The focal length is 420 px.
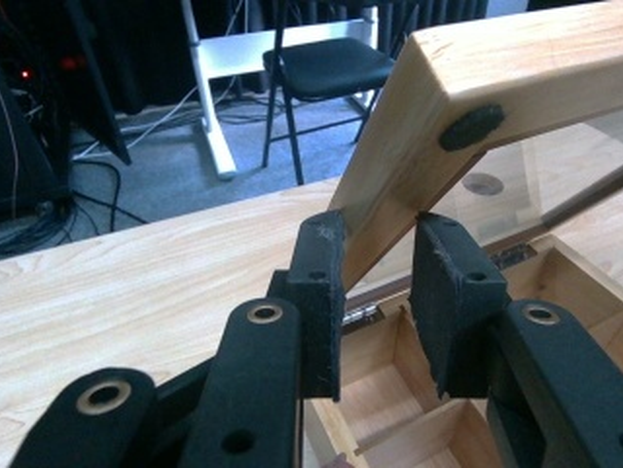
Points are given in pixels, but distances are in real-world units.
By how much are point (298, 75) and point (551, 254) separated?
41.07 inches

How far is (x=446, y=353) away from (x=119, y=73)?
83.38 inches

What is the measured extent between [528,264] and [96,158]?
1800 millimetres

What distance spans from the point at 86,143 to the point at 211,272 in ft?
5.605

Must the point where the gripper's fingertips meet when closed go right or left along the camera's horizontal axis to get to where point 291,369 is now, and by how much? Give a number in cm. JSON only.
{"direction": "left", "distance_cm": 2.0}

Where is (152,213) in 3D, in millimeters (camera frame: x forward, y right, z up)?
(1494, -543, 70)

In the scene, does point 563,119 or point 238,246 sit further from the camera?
point 238,246

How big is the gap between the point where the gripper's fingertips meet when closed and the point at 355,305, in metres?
0.172

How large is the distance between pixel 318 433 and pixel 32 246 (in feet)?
4.619

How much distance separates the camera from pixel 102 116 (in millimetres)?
1419

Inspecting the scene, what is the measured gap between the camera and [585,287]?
294 mm

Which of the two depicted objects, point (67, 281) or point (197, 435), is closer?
point (197, 435)

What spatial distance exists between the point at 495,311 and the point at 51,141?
1.773 m

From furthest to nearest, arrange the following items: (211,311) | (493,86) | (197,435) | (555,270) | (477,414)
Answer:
1. (211,311)
2. (555,270)
3. (477,414)
4. (493,86)
5. (197,435)

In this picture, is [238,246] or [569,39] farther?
[238,246]

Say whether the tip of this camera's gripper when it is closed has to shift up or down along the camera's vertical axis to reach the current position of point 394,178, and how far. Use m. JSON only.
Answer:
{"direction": "up", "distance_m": 0.019}

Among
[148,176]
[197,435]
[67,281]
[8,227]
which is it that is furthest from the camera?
[148,176]

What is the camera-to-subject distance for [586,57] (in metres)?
0.087

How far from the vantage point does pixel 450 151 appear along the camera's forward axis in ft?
0.271

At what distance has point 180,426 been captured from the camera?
64mm

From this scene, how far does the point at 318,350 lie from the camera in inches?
3.09

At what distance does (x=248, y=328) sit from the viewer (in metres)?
0.068

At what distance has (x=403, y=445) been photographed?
23.0 centimetres

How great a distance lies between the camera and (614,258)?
0.400m

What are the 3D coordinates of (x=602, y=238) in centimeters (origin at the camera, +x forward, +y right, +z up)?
(42.3, 30.7, -0.5)

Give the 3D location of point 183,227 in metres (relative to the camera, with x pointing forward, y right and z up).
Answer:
(0.467, -0.137, 0.007)

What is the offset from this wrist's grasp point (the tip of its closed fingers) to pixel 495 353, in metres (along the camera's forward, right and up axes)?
(-0.040, 0.016, -0.014)
